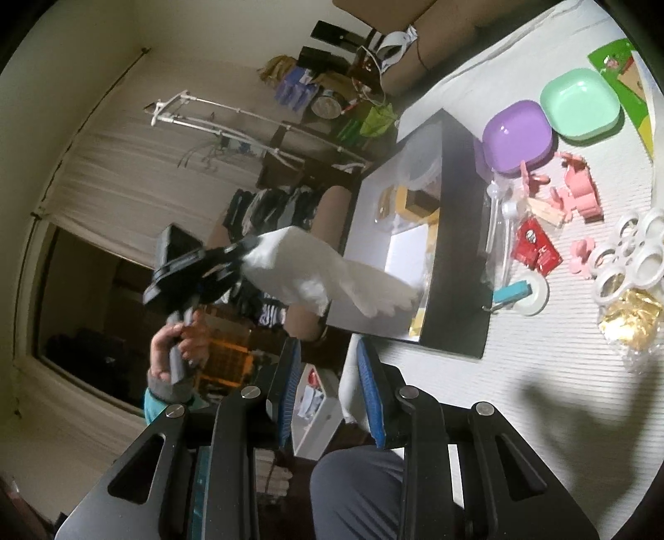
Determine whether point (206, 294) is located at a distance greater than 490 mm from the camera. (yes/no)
No.
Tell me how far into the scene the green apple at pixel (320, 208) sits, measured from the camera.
I can't see the green apple here.
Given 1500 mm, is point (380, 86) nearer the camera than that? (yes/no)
Yes.
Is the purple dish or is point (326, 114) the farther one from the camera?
I think point (326, 114).
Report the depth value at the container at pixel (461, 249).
That's 254 mm.
